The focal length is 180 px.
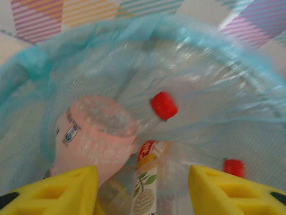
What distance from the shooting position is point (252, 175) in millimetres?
192

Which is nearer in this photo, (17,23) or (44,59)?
(44,59)

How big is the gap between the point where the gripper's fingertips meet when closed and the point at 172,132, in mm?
139

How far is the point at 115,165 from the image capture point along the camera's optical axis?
0.134m

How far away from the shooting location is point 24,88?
72mm

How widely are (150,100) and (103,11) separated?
0.690ft

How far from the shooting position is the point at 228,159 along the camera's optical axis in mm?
206

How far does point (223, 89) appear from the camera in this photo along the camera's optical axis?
0.172 meters

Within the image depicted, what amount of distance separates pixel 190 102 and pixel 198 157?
0.282ft

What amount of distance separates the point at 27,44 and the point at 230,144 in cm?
43.6

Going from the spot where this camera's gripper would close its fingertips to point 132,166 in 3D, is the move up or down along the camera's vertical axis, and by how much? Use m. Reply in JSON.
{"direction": "down", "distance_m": 0.041}

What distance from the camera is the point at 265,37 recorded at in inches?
12.23

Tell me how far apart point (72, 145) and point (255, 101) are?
168mm

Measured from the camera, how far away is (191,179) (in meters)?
0.087

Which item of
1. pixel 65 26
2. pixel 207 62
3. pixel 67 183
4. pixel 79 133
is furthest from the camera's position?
pixel 65 26

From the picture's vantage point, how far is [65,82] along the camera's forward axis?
91 mm

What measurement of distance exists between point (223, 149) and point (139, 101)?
11.7 cm

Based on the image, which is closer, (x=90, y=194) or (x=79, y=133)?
(x=90, y=194)

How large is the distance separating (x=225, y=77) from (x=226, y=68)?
1.0 centimetres

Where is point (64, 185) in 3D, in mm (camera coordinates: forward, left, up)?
(70, 31, -31)

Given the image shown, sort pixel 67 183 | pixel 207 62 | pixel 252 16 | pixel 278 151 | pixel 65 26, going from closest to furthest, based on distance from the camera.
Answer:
pixel 67 183, pixel 207 62, pixel 278 151, pixel 252 16, pixel 65 26

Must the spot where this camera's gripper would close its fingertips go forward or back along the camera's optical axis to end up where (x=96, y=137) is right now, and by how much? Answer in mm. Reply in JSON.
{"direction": "forward", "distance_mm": 27}

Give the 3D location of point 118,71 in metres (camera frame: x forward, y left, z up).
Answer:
(0.133, 0.017, 0.028)

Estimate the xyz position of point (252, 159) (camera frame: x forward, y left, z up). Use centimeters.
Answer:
(19.1, -12.3, -5.6)

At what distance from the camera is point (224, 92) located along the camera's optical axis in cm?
17.4

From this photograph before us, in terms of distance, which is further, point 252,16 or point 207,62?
point 252,16

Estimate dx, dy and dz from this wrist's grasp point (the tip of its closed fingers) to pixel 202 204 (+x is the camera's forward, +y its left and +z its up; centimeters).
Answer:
(-1.9, -2.5, -0.6)
